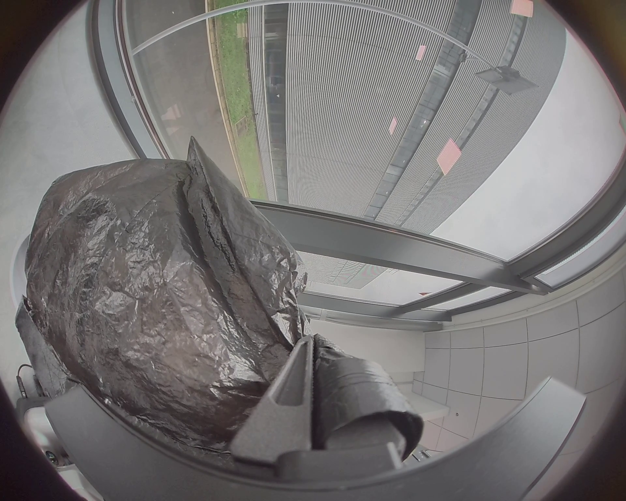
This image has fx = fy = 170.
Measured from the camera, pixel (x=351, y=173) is 0.515 metres away.
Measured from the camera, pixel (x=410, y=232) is 0.721 metres away.
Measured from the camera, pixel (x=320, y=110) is 0.359 metres away.
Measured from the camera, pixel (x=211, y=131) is 0.414 metres away.
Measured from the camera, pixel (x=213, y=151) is 0.486 metres away.
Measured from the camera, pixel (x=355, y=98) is 0.317 metres away.
